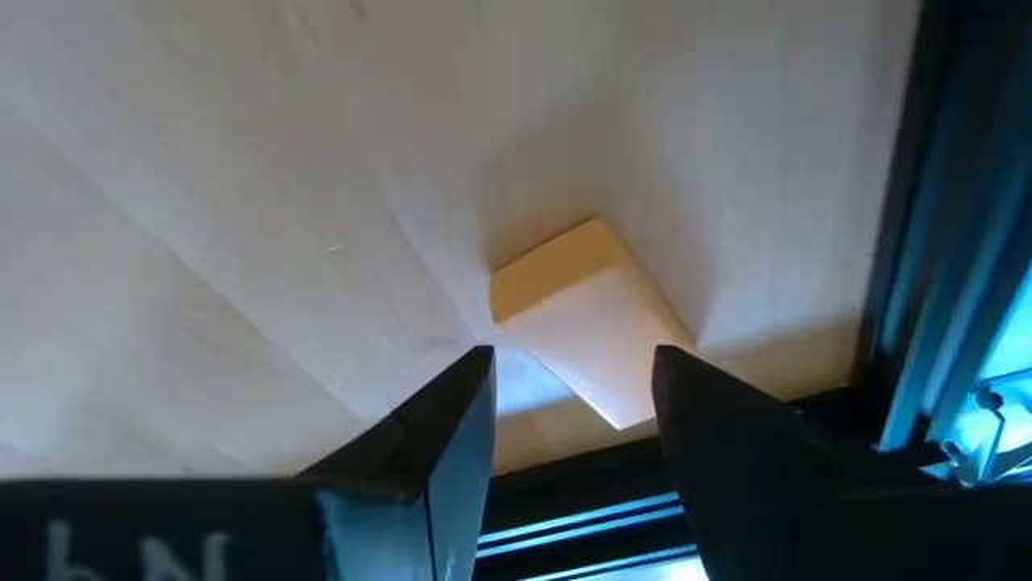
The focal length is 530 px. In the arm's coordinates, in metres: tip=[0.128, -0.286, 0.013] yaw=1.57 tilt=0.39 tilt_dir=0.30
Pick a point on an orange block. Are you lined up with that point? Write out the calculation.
Orange block: at (568, 307)
Where the gripper would land: (554, 348)
Gap right in the picture ≈ 0.002 m
Gap up in the picture ≈ 0.012 m
Picture right, in the arm's axes = (cos(yaw), sin(yaw)) = (cos(1.57), sin(1.57)) = (0.001, 1.000)
Picture up, in the arm's axes = (-sin(yaw), cos(yaw)) = (-1.000, 0.001)
Move = gap right × picture right + gap up × picture up = 0.002 × (0.001, 1.000) + 0.012 × (-1.000, 0.001) = (-0.012, 0.002) m
Goal = tip + move = (0.128, -0.286) + (-0.012, 0.002) = (0.116, -0.284) m
Distance to move = √((-0.012)² + 0.002²) = 0.012 m
Lined up (within 0.02 m)? 0.012 < 0.02, so yes
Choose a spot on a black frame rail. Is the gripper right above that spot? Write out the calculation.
Black frame rail: at (953, 210)
Where the gripper would land: (554, 348)
Gap right in the picture ≈ 0.078 m
Gap up in the picture ≈ 0.031 m
Picture right, in the arm's axes = (cos(yaw), sin(yaw)) = (cos(1.57), sin(1.57)) = (0.001, 1.000)
Picture up, in the arm's axes = (-sin(yaw), cos(yaw)) = (-1.000, 0.001)
Move = gap right × picture right + gap up × picture up = 0.078 × (0.001, 1.000) + 0.031 × (-1.000, 0.001) = (-0.031, 0.078) m
Goal = tip + move = (0.128, -0.286) + (-0.031, 0.078) = (0.097, -0.208) m
Distance to move = √((-0.031)² + 0.078²) = 0.084 m
Lined up (within 0.02 m)? 0.084 ≥ 0.02, so no
